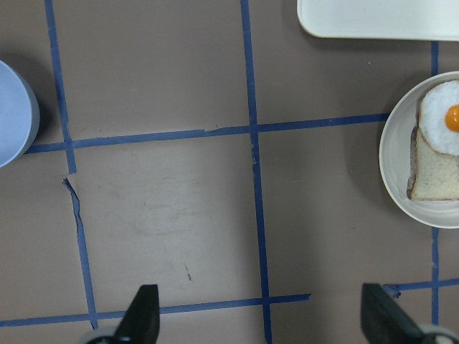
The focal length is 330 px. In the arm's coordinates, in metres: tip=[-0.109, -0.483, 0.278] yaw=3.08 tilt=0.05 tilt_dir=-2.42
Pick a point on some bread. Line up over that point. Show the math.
Bread: at (434, 178)
Where the gripper would land: (235, 199)
Offset right in the picture ≈ 0.258 m
Offset up in the picture ≈ 0.023 m
Picture right, in the arm's axes = (cos(yaw), sin(yaw)) = (cos(3.08), sin(3.08)) = (-0.998, 0.062)
Picture up, in the arm's axes = (-sin(yaw), cos(yaw)) = (-0.062, -0.998)
Move = offset right × picture right + offset up × picture up = 0.258 × (-0.998, 0.062) + 0.023 × (-0.062, -0.998) = (-0.259, -0.007) m
New position = tip + move = (-0.109, -0.483) + (-0.259, -0.007) = (-0.368, -0.490) m
Length of the move = √((-0.259)² + (-0.007)²) = 0.259 m
Lined up already (within 0.02 m)? 0.259 ≥ 0.02, so no
